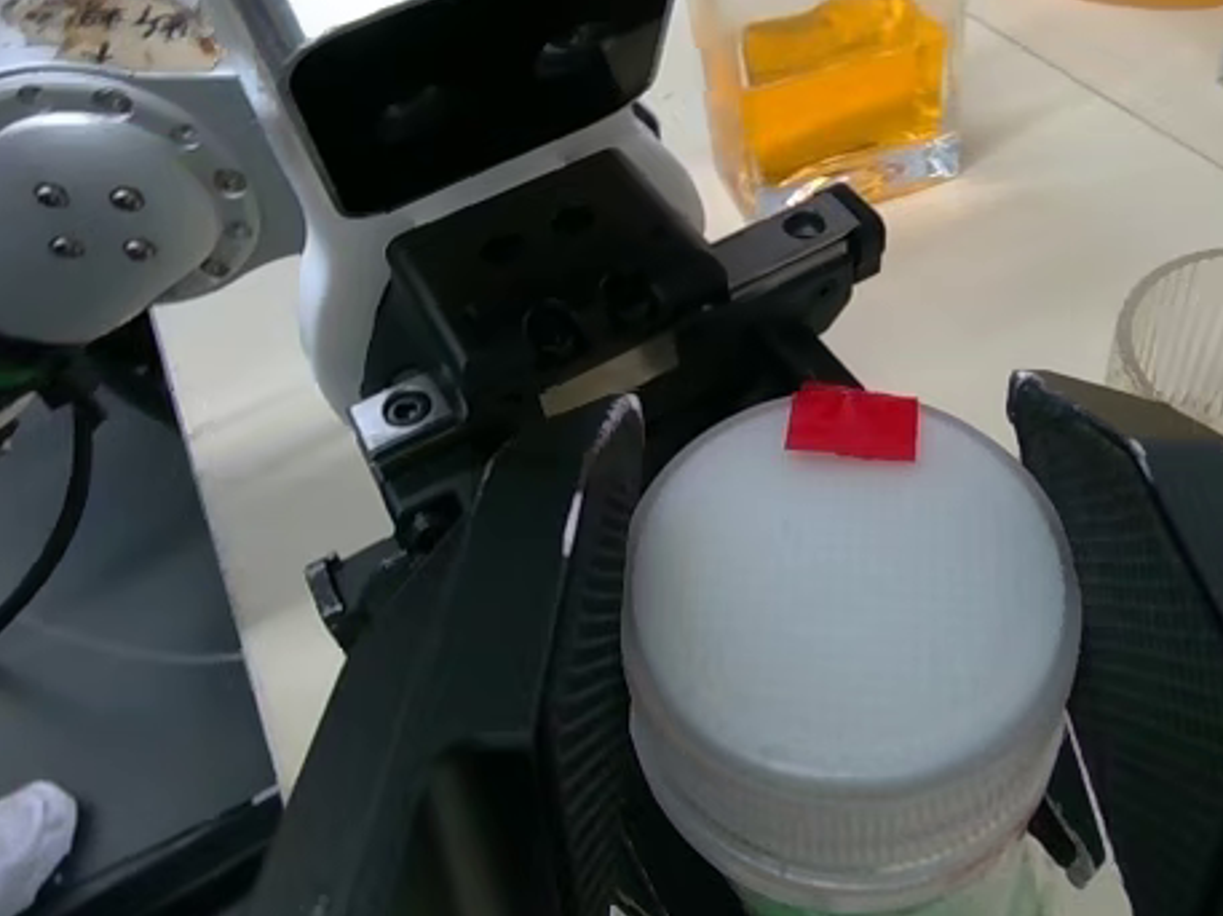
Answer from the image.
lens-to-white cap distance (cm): 8.1
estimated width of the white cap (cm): 3.4
